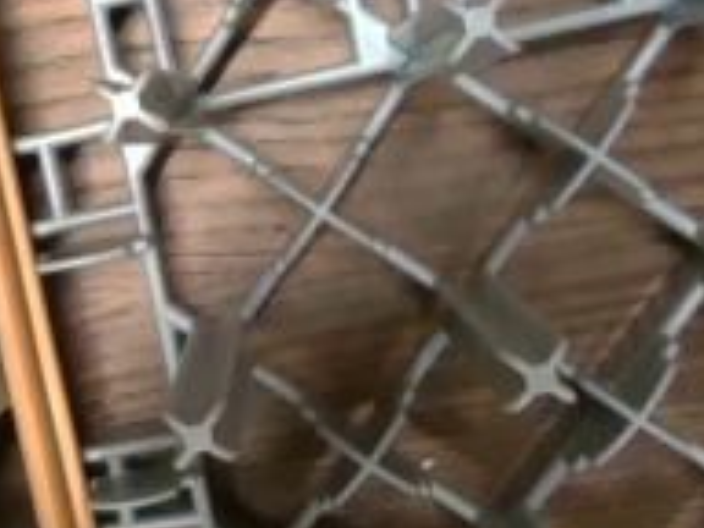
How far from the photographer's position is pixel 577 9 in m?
0.260

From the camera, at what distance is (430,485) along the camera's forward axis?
272 mm

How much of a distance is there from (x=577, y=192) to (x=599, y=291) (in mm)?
22

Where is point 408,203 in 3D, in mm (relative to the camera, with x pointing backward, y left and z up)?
(-273, -11, 13)

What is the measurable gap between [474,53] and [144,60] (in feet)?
0.232

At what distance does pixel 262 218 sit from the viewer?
0.272m

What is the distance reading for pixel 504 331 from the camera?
214 mm

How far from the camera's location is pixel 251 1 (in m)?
0.261

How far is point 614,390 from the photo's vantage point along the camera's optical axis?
26.5cm

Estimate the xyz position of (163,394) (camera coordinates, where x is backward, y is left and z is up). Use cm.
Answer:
(-27.8, 4.5, -3.1)

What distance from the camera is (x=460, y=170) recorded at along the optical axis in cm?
27.2

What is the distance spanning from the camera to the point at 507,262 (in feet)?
0.888

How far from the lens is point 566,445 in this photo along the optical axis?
26.9cm

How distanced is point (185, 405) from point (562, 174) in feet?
0.310

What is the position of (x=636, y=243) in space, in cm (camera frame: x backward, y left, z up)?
(-27.9, -5.9, 0.4)

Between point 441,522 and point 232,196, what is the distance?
0.089 meters
